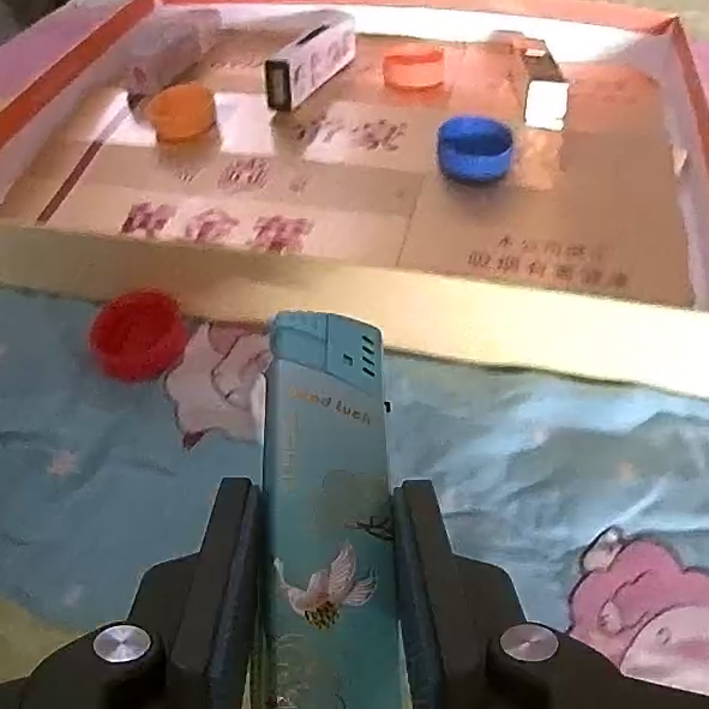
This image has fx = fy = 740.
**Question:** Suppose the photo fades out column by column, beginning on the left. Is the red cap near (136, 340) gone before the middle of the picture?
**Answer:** Yes

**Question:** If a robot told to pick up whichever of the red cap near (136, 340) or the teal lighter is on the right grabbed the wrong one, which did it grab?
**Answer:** The red cap

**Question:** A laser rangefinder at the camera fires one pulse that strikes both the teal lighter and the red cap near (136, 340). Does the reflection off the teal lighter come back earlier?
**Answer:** Yes

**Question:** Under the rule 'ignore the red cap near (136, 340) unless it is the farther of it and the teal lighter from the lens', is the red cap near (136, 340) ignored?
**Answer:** No

